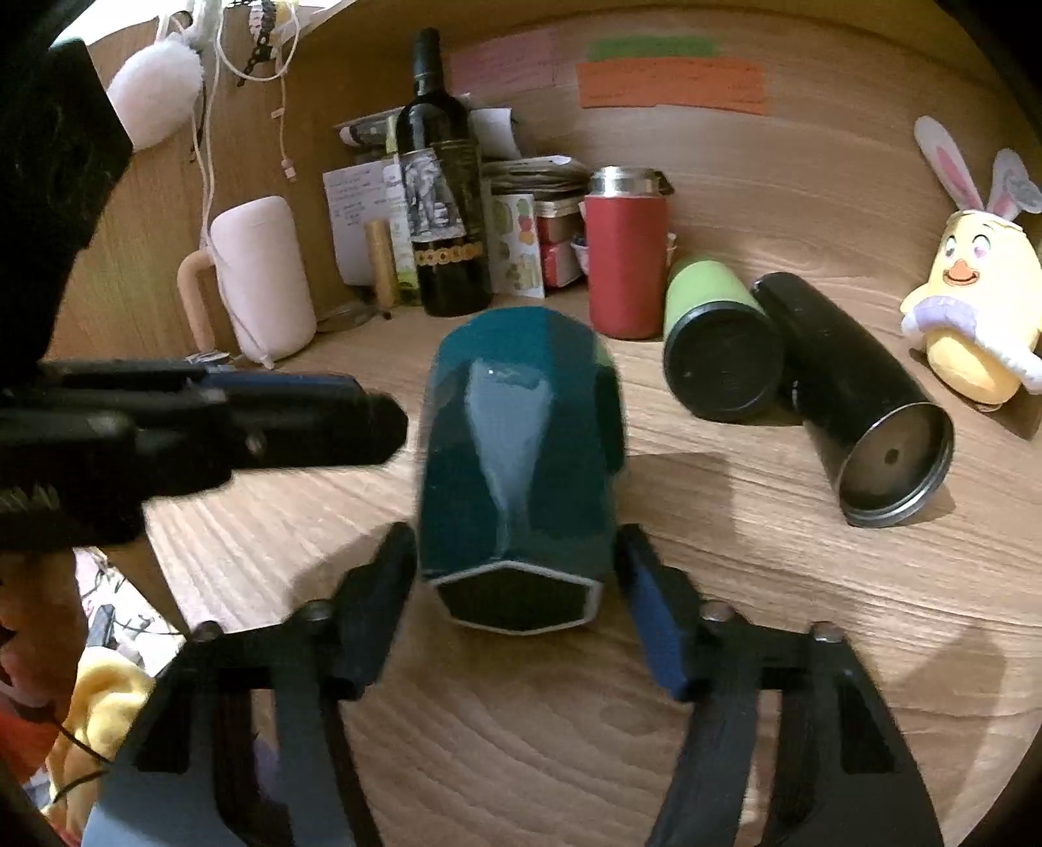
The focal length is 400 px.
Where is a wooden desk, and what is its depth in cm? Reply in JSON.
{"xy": [608, 728], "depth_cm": 8.5}
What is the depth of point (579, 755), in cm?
8.0
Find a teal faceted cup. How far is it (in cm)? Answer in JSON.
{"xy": [518, 470], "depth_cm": 9.4}
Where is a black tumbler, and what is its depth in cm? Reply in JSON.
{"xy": [854, 404], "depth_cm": 11.4}
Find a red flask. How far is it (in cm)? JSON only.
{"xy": [626, 255], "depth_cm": 25.2}
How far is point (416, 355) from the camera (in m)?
0.301
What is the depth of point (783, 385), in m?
0.177
